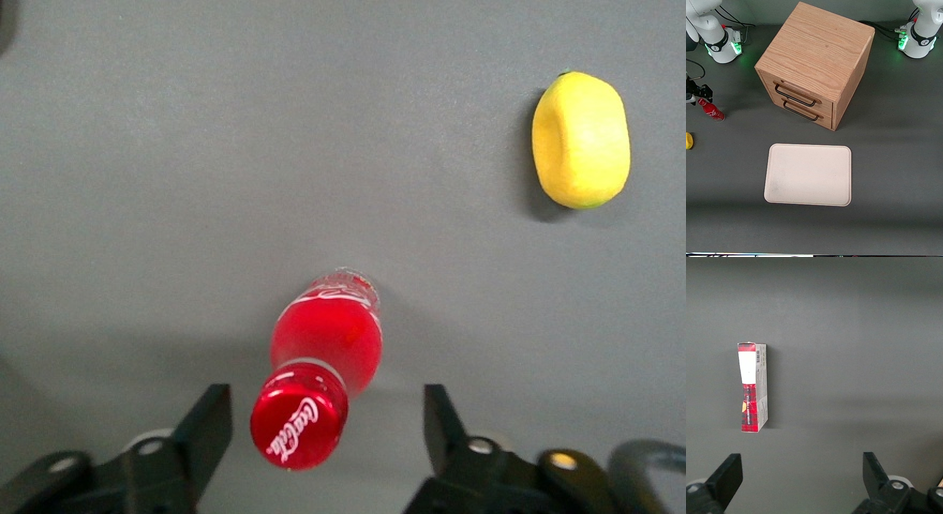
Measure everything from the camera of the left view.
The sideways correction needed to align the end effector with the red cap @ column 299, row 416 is 0.3 cm left.
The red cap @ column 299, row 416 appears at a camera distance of 11.2 cm.
